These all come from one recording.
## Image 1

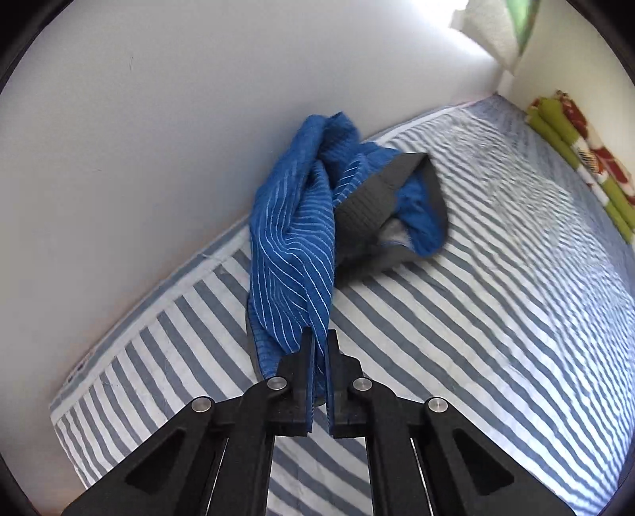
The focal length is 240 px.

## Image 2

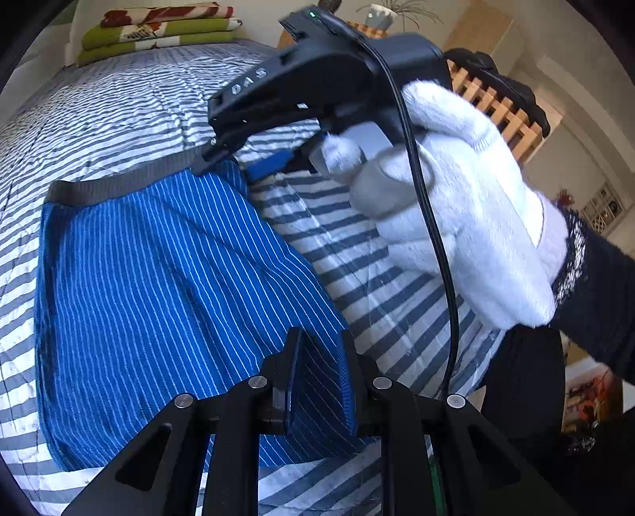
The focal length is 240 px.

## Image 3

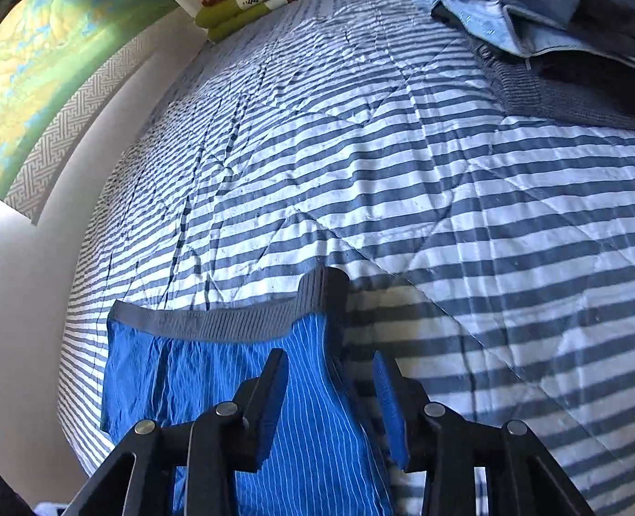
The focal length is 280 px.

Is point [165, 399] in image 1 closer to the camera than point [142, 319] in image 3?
yes

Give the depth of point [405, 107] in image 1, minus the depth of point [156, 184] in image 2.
11.1 centimeters

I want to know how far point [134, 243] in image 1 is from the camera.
about 13.0 centimeters

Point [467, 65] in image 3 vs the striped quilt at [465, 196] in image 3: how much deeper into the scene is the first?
about 4.3 centimeters

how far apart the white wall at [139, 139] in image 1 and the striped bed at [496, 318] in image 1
about 29.2 centimeters

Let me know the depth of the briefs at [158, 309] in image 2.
about 12.2 centimeters

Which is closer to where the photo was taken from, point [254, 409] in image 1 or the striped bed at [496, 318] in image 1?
point [254, 409] in image 1

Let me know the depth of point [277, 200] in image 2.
about 21.5 centimeters

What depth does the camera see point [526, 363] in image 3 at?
about 10.8 centimeters

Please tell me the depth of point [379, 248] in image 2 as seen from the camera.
about 22.7 centimeters

